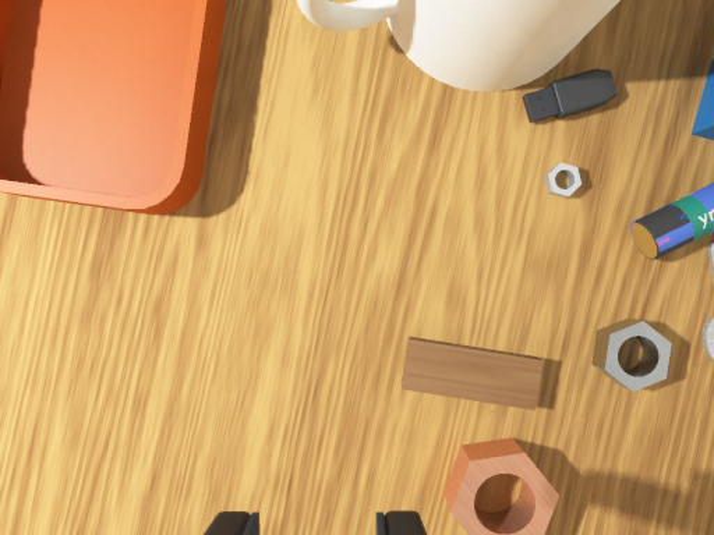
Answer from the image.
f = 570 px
- the nut located at (649, 360) horizontal side vs hand: right
- vertical end effector jog to the block located at (472, 374) in wrist frame (m; positive means up): +0.015
- tool-frame up/down offset to the tray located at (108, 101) (m; use signs: + is up): +0.131
- the nut located at (490, 463) depth along approach from fingertips (m): 0.099
